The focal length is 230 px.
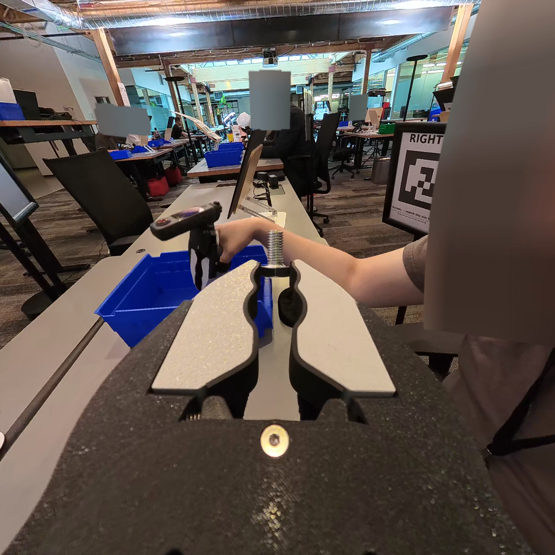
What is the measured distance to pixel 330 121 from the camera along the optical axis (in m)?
2.10

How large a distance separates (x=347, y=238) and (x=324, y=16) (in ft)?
16.55

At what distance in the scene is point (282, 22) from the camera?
449.6cm

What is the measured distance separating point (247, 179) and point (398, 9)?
6.43 m

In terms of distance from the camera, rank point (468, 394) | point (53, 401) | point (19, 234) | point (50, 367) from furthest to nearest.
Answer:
1. point (19, 234)
2. point (50, 367)
3. point (53, 401)
4. point (468, 394)

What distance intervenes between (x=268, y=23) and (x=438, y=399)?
21.840ft

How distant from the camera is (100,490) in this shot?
0.04 m

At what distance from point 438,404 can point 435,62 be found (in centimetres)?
755.4

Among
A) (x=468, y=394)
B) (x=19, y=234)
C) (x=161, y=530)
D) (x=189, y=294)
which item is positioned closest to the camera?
(x=161, y=530)

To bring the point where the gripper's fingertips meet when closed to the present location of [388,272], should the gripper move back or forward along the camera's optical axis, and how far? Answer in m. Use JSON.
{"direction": "forward", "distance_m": 0.256}

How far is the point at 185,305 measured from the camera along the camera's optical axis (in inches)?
3.63

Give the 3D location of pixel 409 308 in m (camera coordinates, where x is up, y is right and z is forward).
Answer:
(-0.203, 0.852, 1.504)

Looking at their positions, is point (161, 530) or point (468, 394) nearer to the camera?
point (161, 530)

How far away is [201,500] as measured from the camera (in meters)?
0.04

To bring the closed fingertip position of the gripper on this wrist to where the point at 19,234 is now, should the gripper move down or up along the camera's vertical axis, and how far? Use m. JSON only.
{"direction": "up", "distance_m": 0.134}

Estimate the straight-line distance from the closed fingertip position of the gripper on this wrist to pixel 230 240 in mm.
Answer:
339

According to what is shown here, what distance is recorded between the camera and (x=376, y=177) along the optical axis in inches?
153.64

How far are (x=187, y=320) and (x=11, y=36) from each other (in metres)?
8.45

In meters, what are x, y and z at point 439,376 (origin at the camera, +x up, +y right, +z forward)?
(-0.216, 0.352, 0.507)

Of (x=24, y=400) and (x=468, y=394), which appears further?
(x=24, y=400)

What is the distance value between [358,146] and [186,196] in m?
4.25

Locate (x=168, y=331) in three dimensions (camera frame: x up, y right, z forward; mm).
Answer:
(-18, -38, 80)

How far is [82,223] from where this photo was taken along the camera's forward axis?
3.36 m

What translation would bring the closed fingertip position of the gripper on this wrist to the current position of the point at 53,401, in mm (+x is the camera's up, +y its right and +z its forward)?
(-206, -357, 227)

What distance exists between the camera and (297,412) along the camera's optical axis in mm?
334

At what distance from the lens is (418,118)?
4.88m

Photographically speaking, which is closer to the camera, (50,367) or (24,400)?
(24,400)
